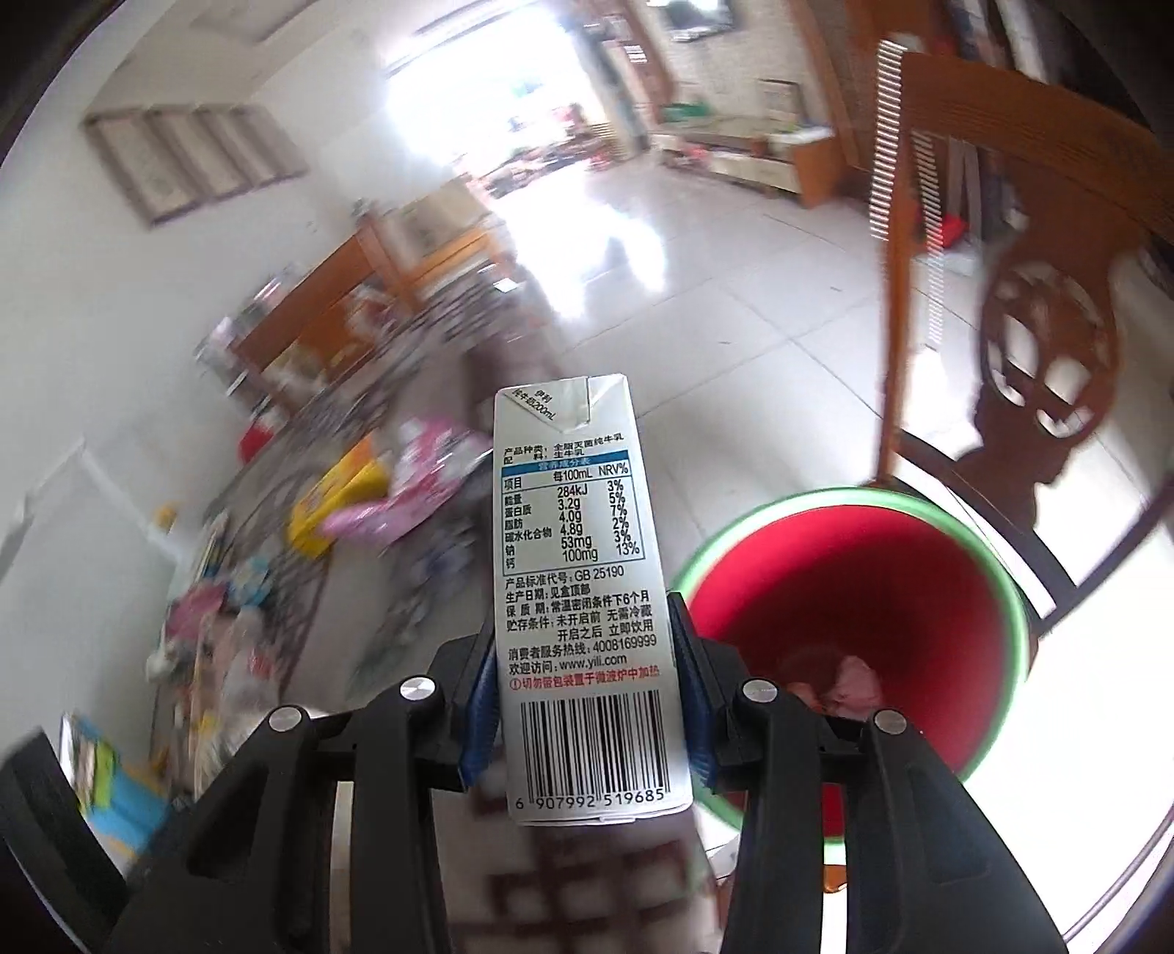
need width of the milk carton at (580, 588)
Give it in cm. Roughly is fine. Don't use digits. four centimetres
